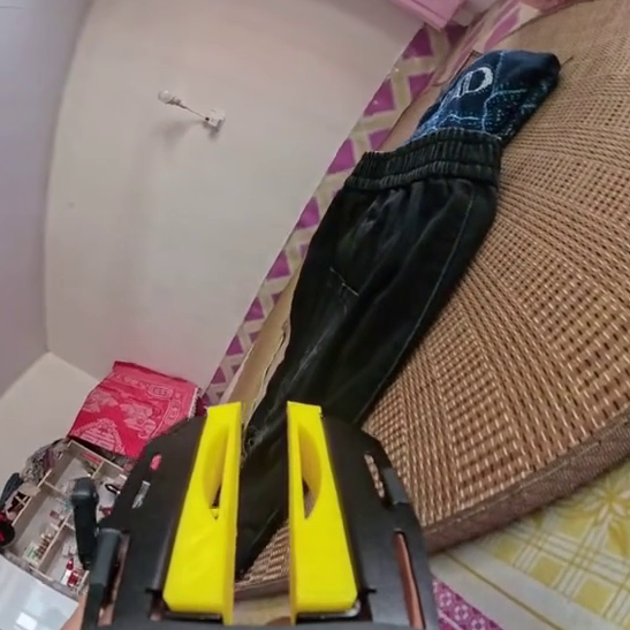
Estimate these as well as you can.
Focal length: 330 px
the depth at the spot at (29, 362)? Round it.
Roughly 345 centimetres.
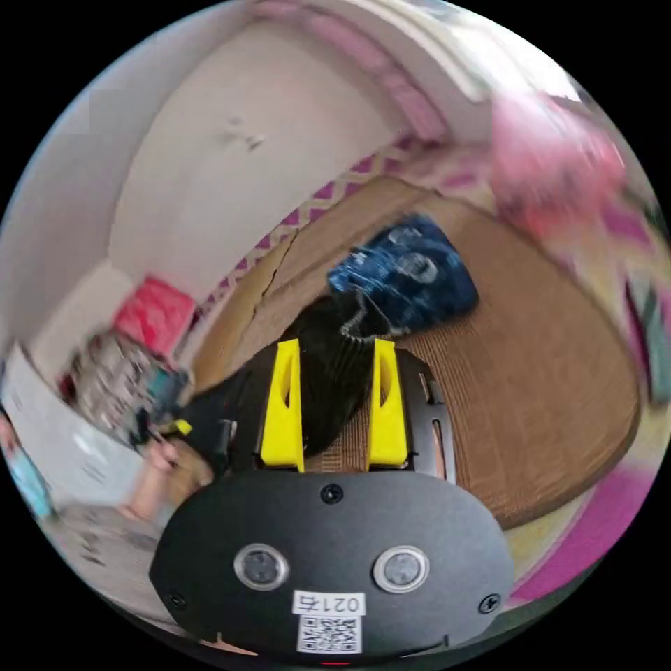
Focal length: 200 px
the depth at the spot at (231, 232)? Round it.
Roughly 229 centimetres.
